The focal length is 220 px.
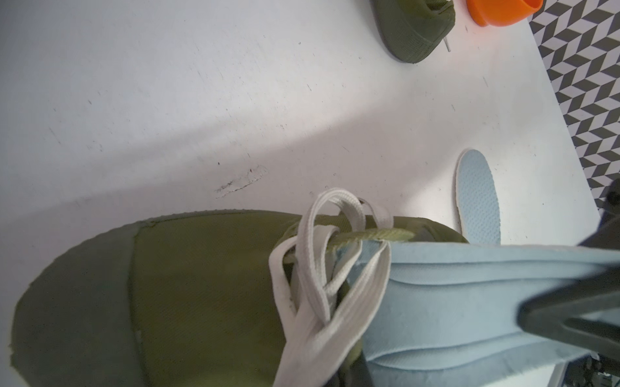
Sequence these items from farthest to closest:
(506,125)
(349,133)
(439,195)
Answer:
1. (506,125)
2. (439,195)
3. (349,133)

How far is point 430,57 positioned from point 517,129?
0.659ft

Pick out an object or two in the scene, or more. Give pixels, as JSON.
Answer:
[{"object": "laces", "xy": [358, 297]}]

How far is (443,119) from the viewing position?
277mm

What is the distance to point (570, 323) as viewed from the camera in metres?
0.095

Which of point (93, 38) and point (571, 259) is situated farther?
point (93, 38)

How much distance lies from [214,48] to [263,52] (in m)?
0.039

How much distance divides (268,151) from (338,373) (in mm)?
154

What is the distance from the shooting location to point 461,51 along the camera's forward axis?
0.315 m

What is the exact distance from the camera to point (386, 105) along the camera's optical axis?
24.4 cm

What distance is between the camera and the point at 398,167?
237 millimetres

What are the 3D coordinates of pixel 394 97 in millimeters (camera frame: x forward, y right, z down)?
(250, 97, -102)

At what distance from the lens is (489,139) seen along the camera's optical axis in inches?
12.21

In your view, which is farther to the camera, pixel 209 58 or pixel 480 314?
pixel 209 58

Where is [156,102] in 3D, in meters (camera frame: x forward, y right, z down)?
(0.162, -0.107, -0.059)

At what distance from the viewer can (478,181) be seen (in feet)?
0.922

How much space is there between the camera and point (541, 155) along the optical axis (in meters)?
0.362

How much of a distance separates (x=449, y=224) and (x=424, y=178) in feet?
0.198
